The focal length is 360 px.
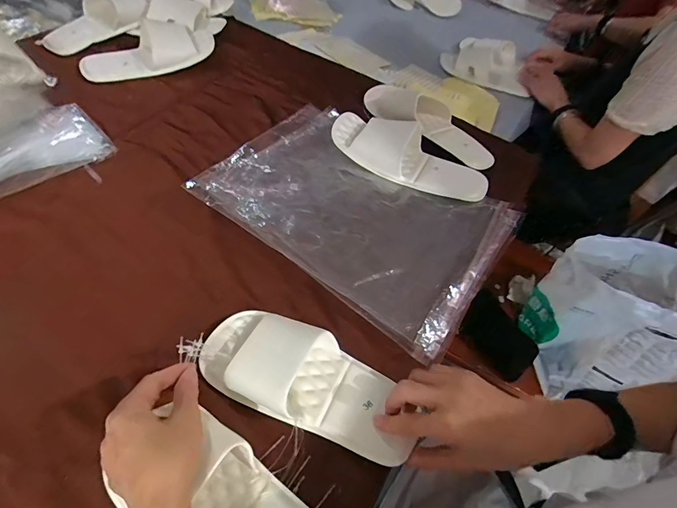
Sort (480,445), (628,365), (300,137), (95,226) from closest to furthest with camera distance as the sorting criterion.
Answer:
(480,445) → (95,226) → (300,137) → (628,365)

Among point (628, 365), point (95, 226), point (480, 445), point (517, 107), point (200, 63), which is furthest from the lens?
point (517, 107)

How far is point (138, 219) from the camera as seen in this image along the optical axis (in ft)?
1.671

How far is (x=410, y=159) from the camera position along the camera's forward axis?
60.1 centimetres

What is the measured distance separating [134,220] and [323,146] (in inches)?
12.09

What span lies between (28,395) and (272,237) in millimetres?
300

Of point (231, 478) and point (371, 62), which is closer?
point (231, 478)

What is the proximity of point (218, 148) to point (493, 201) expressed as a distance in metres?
0.455

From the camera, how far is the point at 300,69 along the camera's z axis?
0.747 metres

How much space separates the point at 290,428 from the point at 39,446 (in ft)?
0.762

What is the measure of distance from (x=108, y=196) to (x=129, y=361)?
267mm

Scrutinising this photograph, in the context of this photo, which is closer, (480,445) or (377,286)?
(480,445)

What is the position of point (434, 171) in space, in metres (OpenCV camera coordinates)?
(0.157, -0.135, 0.594)

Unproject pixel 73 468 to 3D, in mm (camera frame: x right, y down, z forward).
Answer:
(-241, 196, 329)

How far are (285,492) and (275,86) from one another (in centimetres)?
68.3

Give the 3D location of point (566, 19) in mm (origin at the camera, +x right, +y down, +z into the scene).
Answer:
(768, -790, 1215)

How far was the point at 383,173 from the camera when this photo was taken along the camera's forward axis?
57.9cm

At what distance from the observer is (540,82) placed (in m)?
0.955

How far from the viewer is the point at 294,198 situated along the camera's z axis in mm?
529

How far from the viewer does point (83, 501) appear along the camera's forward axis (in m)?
0.317

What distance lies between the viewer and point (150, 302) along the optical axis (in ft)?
1.432

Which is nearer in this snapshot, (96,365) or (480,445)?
(480,445)

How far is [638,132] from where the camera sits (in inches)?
27.78
